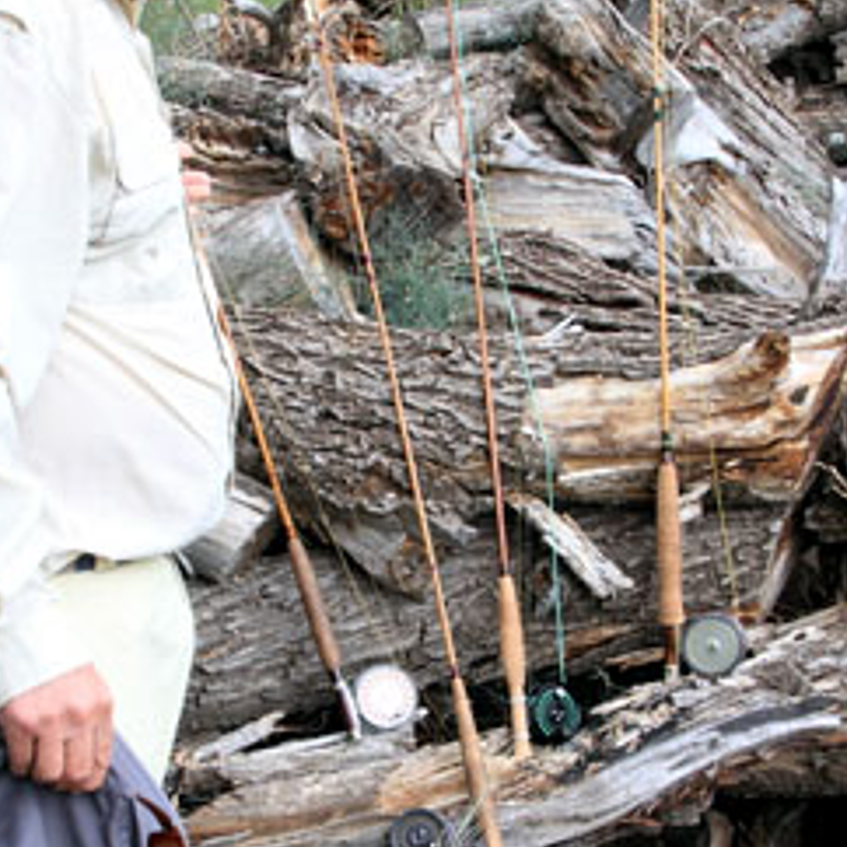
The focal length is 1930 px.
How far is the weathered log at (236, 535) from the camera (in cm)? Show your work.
Edges: (263, 487), (200, 581)
Actual span ~ 23.6 cm
Span in pixels = sqrt((263 - 200)**2 + (581 - 487)**2) = 113 px
Depth = focal length * actual span / span in pixels = 1930 * 23.6 / 113 = 403.1 cm
